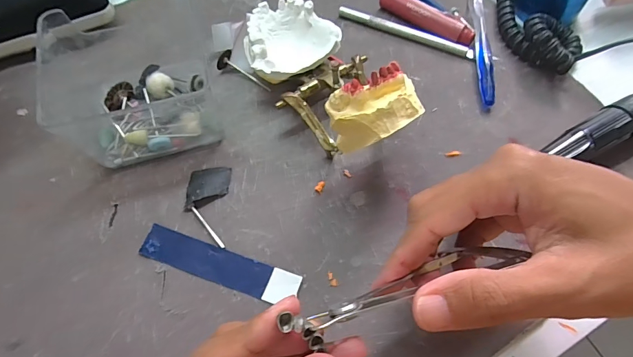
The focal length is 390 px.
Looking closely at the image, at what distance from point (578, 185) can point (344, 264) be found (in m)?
0.141

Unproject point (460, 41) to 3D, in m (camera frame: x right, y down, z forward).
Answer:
(0.120, -0.113, 0.316)

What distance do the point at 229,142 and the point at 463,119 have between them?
0.178 m

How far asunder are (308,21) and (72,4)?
175mm

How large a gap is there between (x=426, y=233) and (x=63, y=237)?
0.229 meters

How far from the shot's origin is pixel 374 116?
0.209 metres

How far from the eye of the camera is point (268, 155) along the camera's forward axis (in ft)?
0.927

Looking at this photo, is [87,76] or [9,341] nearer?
[9,341]

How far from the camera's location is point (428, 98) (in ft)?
0.998

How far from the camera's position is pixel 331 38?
28.8 cm

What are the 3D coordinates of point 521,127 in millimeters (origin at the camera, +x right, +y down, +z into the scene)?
(157, -39, 288)

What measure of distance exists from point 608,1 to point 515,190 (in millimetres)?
298

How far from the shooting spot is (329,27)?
29.1cm

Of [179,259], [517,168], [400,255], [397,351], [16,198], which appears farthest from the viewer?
[16,198]

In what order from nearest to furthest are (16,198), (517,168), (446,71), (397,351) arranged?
(517,168) < (397,351) < (16,198) < (446,71)

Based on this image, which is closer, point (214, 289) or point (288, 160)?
point (214, 289)

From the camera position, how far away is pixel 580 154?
24.9 cm

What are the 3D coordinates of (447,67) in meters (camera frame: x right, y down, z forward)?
(0.109, -0.092, 0.317)

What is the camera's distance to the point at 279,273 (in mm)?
241

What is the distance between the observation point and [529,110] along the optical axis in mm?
296

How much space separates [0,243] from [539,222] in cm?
30.9

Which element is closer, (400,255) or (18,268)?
(400,255)

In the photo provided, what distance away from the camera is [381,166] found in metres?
0.276
